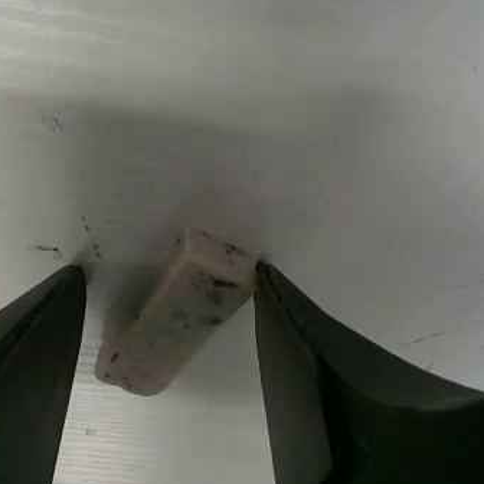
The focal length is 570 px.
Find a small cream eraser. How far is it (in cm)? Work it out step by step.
Location: (170, 317)
Edges: (146, 296), (206, 340)
Span in the image = √((206 − 146)² + (340 − 296)²) = 74 px
Actual span ≈ 2.0 cm
Depth = focal length × actual span / span in the image = 570 × 2.0 / 74 = 15.4 cm
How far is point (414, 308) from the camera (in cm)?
15.4
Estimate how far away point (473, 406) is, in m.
0.040
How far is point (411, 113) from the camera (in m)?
0.116
